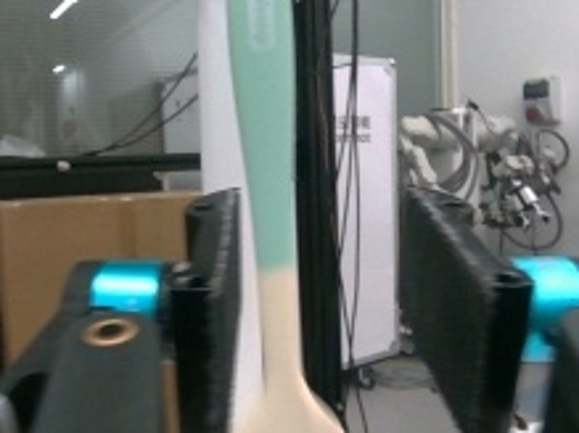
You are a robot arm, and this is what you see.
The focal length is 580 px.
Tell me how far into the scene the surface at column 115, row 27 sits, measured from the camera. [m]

2.860 metres.

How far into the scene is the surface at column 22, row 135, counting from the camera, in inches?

104.5 inches.

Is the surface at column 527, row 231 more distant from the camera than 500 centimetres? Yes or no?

No.

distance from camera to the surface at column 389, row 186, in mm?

2655 millimetres.

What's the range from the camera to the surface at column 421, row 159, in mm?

2962 millimetres.

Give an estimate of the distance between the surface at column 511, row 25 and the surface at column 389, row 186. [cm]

159.0 centimetres.

